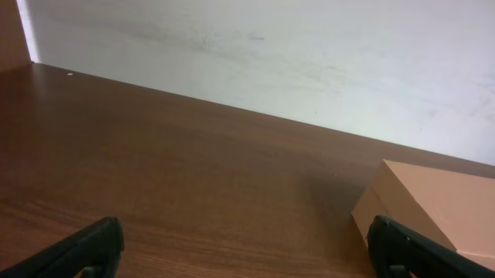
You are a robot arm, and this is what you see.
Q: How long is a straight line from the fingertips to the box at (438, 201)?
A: 266 mm
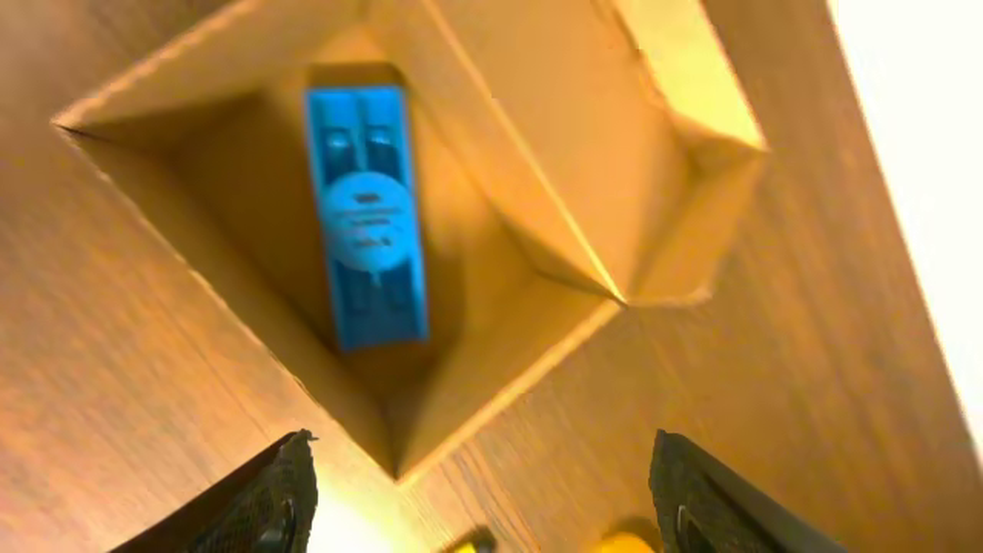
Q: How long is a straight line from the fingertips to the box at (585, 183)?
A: 167 mm
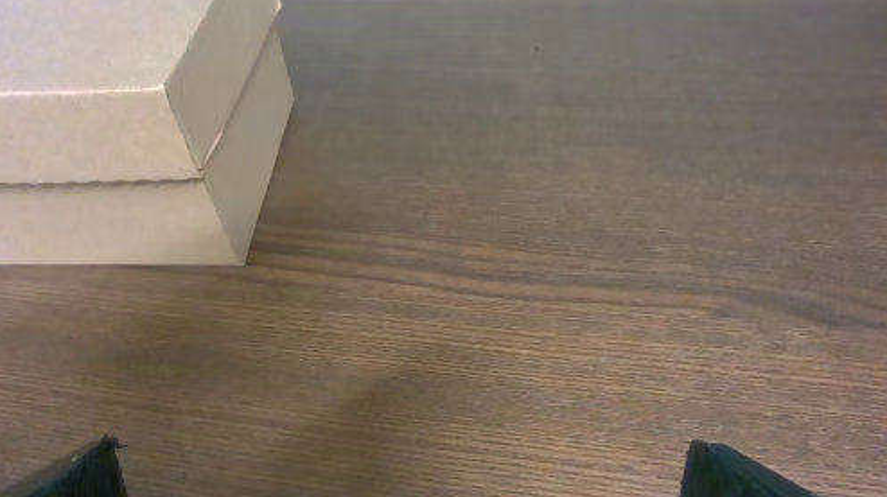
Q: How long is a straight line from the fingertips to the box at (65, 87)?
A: 191 mm
